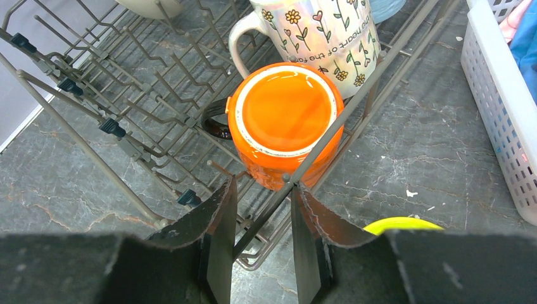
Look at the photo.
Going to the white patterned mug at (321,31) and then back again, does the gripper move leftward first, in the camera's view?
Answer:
No.
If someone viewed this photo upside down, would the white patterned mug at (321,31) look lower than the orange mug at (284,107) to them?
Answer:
Yes.
